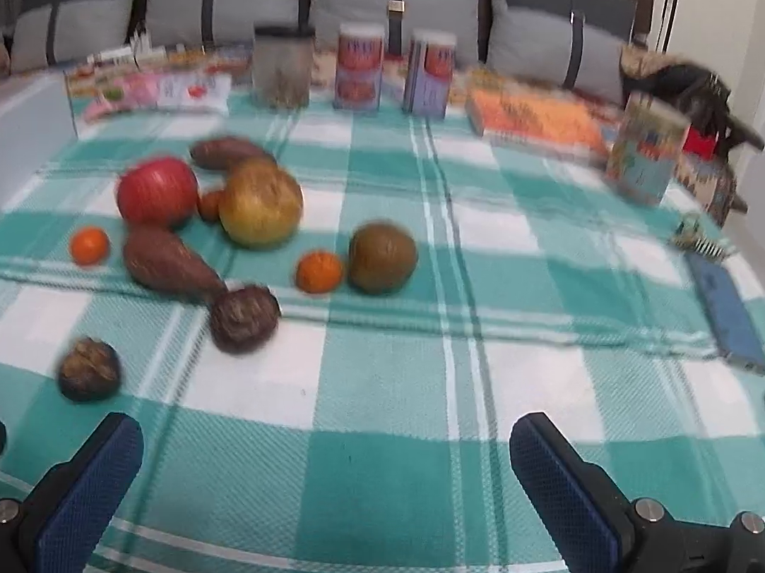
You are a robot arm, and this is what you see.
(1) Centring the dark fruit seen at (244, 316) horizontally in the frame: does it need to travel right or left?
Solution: Right.
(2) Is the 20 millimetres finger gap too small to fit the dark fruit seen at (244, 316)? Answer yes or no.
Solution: Yes.
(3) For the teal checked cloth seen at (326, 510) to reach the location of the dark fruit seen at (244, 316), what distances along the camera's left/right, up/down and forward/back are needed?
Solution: 47 millimetres left / 89 millimetres up / 64 millimetres forward.
